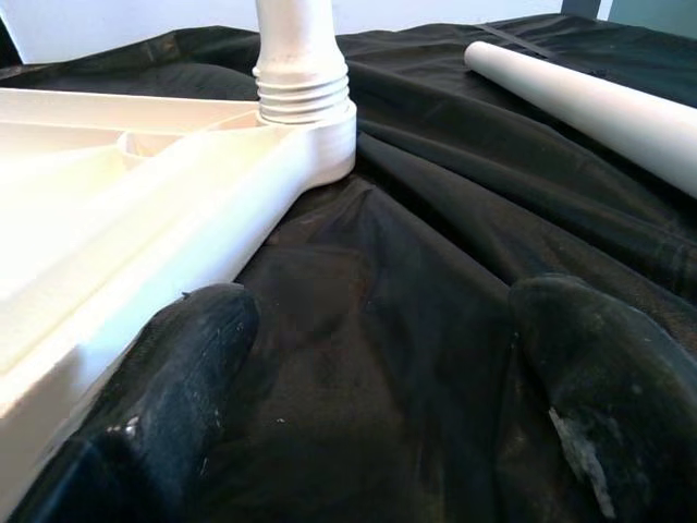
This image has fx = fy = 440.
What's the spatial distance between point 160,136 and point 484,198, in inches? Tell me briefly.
The Euclidean distance from point 160,136 to point 484,198 measures 5.4 in.
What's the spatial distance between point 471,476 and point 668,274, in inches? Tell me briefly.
The Euclidean distance from point 471,476 to point 668,274 measures 3.4 in.
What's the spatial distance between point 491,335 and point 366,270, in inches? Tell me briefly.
The Euclidean distance from point 491,335 to point 366,270 measures 1.9 in.
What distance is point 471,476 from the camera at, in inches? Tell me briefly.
Measured from the camera, point 471,476 is 3.3 in away.
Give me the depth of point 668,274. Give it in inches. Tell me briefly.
The range from the camera to point 668,274 is 4.9 in.
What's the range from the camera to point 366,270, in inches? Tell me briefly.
From the lens, point 366,270 is about 5.5 in away.
